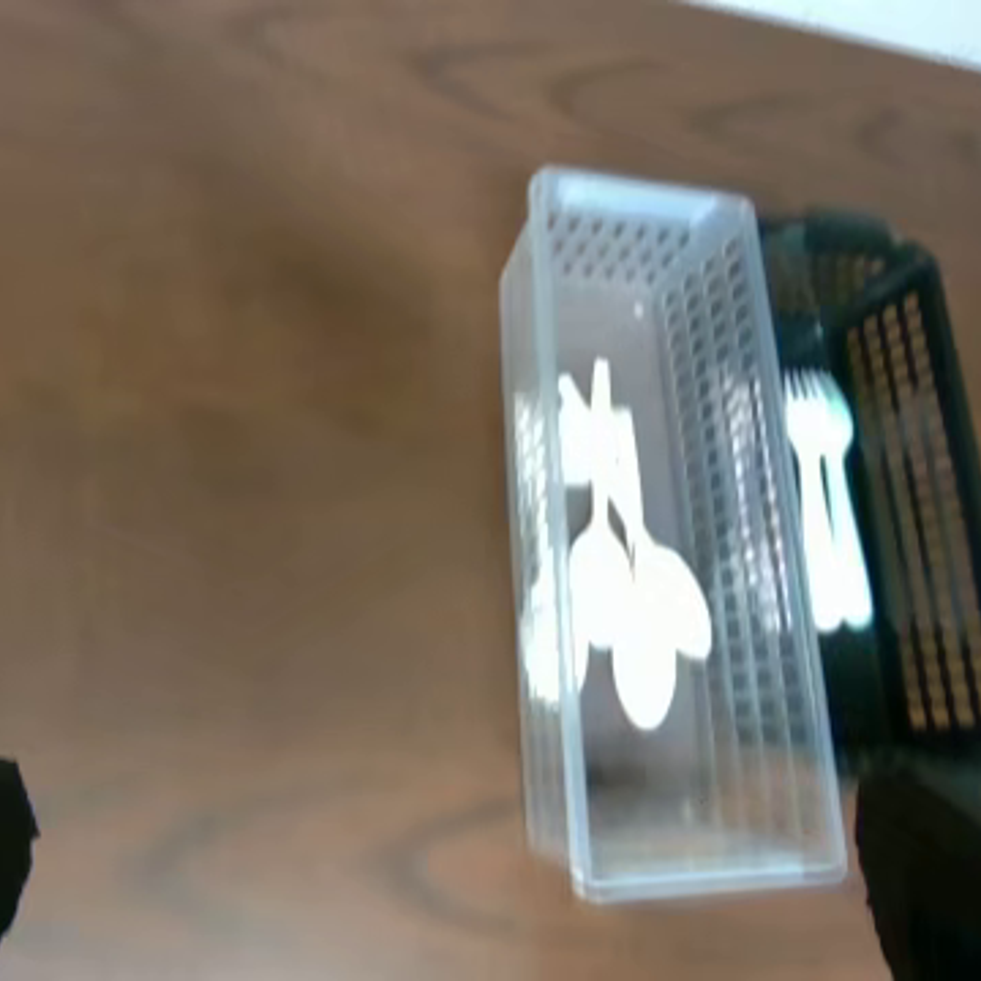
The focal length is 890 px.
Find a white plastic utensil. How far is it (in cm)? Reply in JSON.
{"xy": [805, 410], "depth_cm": 53.3}
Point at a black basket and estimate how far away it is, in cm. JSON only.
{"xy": [927, 698], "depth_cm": 48.2}
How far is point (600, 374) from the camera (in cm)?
52.4
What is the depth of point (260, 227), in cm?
49.7
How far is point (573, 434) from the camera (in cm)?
50.8
